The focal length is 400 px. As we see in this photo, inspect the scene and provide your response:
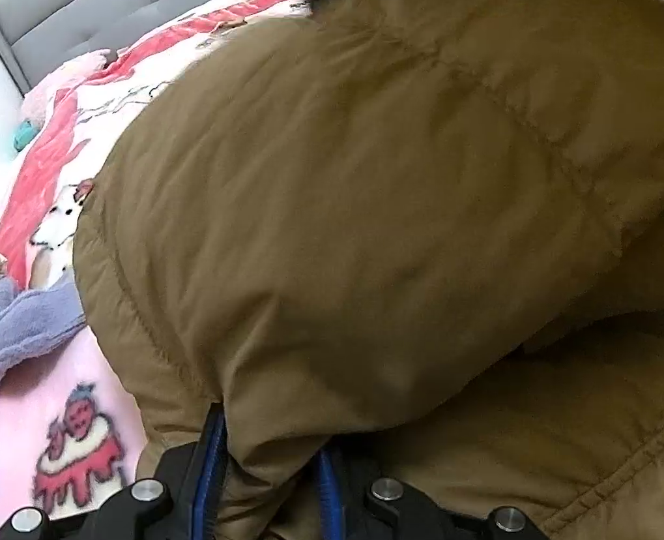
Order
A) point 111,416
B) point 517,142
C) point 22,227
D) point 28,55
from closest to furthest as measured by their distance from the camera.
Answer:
point 517,142 < point 111,416 < point 22,227 < point 28,55

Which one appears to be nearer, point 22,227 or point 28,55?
point 22,227

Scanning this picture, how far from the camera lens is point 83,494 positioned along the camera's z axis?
179 mm

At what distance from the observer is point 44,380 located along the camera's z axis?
0.804ft

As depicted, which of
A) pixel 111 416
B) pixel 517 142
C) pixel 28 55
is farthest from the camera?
pixel 28 55

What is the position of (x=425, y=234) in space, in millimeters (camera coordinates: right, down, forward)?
(20, -8, 85)

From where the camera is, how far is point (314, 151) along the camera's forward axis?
90 millimetres

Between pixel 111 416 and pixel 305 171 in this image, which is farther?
pixel 111 416

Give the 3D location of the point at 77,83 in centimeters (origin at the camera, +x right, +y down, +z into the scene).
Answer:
(-76.8, -62.7, 98.6)

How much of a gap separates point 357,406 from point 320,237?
0.139 ft

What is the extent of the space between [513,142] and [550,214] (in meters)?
0.018

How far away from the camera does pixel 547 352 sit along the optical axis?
12.1 centimetres

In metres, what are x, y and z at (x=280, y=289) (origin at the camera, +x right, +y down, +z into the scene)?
(-0.011, 0.004, 0.087)

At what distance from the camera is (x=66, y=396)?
23.1 centimetres

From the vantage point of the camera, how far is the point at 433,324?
0.286ft

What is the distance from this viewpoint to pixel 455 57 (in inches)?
3.26

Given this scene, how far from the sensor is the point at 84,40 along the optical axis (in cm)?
115.6

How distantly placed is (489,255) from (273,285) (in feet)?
0.159

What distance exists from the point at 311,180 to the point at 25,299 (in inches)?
11.57

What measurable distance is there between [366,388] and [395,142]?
5.7cm

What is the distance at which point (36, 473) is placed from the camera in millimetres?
191

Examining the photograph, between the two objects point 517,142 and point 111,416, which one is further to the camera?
point 111,416

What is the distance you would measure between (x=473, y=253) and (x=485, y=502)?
7.0cm
